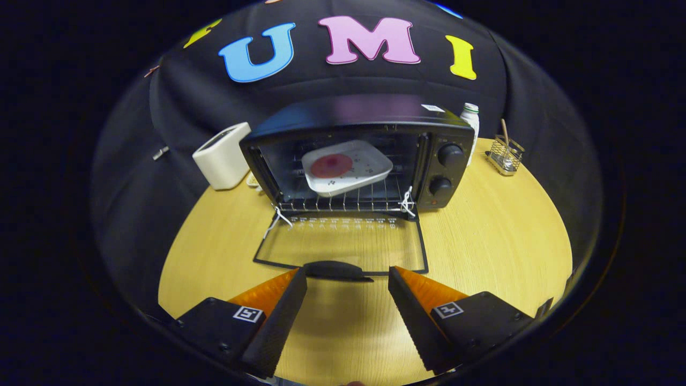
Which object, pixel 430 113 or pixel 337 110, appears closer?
pixel 430 113

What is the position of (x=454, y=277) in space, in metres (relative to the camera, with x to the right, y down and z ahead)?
(0.162, 0.134, 0.205)

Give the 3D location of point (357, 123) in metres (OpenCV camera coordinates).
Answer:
(0.011, -0.100, 0.182)

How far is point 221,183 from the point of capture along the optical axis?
42.4cm

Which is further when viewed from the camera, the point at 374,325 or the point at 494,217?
the point at 494,217

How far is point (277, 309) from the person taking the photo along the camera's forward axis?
3.04 inches

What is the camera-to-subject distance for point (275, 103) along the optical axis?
0.530 m

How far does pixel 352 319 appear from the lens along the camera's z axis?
182mm

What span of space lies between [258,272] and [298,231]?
113 mm

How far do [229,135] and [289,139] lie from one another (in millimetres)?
353

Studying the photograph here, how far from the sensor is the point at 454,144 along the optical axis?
0.183 m

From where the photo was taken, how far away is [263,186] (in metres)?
0.276

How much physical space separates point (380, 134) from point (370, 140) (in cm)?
16.6

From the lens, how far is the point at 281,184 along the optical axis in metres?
0.310

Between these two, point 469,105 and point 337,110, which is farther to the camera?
point 469,105

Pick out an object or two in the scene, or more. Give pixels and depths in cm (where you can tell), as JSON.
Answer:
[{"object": "small wire holder", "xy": [505, 155]}, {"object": "black toaster oven", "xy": [370, 120], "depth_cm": 18.2}, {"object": "white bottle", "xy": [471, 120], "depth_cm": 29.4}, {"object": "wire rack", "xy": [343, 203]}, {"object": "round wooden table", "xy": [498, 236]}, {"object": "white toaster", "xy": [223, 155], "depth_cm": 38.0}]

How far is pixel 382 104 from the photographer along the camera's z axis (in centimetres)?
23.7

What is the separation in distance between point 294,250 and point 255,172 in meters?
0.162
